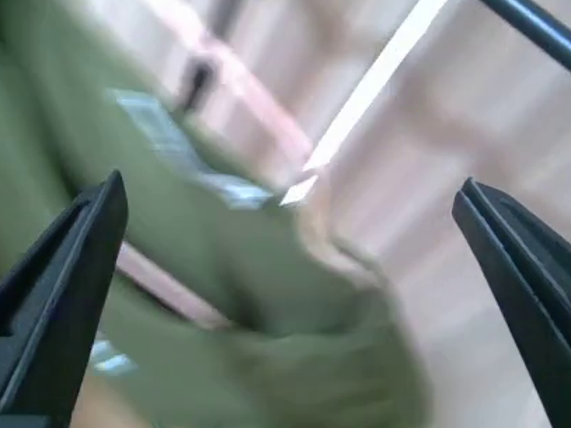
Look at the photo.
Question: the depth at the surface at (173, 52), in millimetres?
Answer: 986 millimetres

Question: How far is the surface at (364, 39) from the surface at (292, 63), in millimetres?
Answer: 148 millimetres

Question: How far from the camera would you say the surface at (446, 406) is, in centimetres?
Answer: 92 centimetres

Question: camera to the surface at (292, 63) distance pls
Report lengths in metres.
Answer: 0.81 metres

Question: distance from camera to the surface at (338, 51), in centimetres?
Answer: 74 centimetres

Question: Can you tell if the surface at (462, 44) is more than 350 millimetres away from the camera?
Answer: yes

